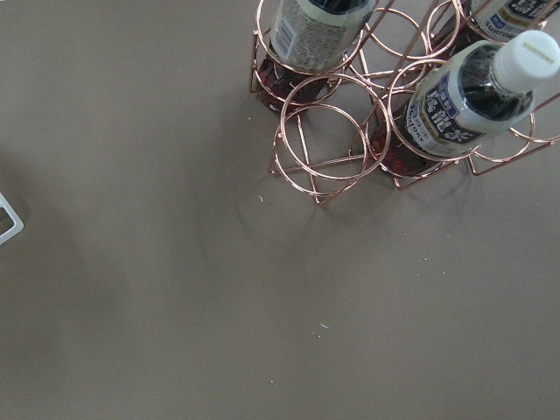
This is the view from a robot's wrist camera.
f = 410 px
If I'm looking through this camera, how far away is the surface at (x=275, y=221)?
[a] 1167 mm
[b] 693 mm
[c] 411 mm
[c]

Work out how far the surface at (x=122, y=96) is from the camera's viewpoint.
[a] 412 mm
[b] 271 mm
[a]

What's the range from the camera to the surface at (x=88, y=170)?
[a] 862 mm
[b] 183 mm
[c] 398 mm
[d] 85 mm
[c]

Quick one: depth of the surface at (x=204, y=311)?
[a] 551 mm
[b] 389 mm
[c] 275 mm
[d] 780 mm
[b]

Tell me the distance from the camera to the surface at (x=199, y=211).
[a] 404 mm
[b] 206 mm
[a]

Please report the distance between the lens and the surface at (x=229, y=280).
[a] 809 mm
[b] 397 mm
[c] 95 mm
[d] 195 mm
[b]

